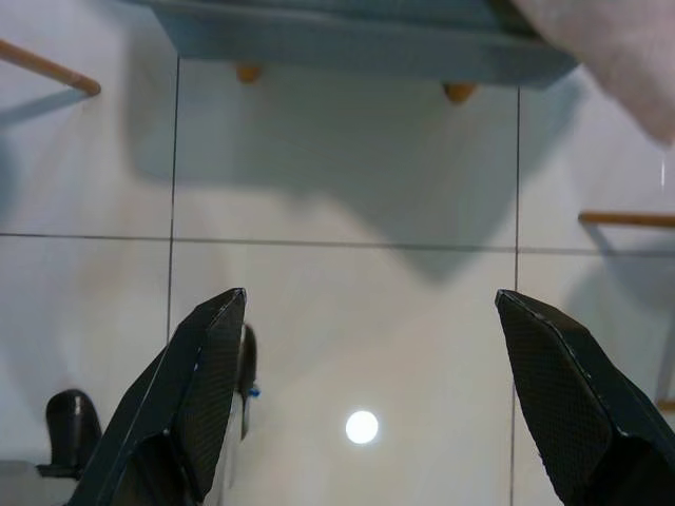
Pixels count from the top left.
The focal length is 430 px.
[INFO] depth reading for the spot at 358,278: 70 cm
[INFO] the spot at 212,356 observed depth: 9 cm
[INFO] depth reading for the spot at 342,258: 70 cm
